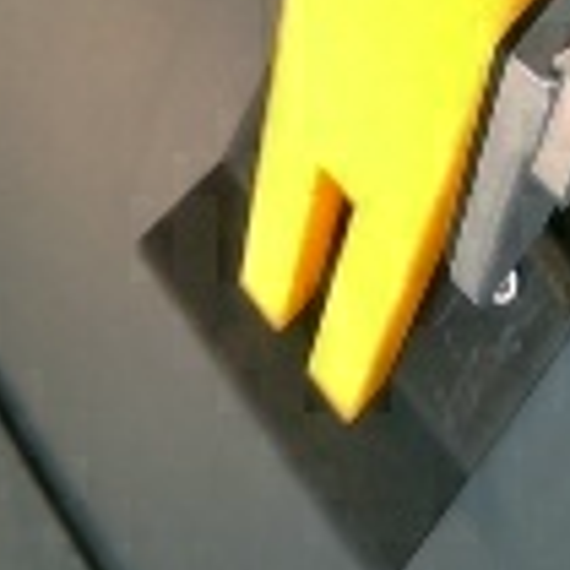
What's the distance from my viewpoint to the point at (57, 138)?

It's 35.7 cm away.

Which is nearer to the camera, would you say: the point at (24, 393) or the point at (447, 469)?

Going with the point at (447, 469).

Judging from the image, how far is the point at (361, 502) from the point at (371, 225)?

I get 8.4 cm.

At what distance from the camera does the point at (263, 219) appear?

I'd say 26.0 cm.

